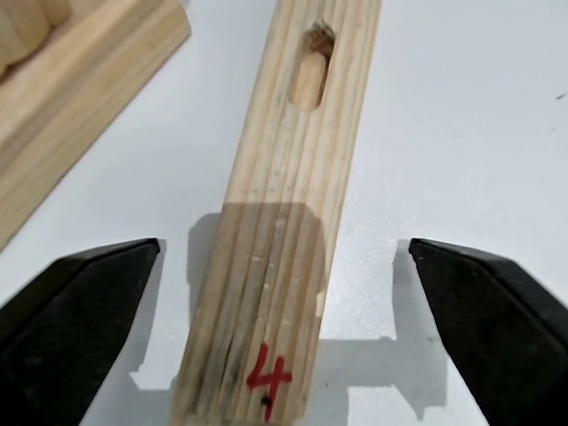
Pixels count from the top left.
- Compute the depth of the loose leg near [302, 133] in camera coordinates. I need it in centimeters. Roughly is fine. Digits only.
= 9
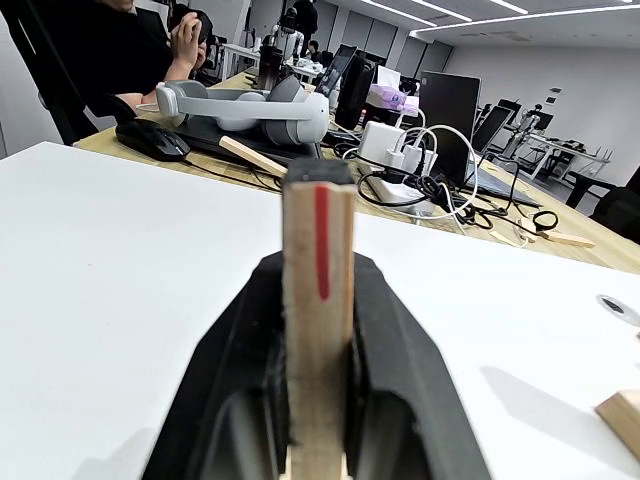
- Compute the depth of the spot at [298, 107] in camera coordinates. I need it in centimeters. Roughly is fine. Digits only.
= 52
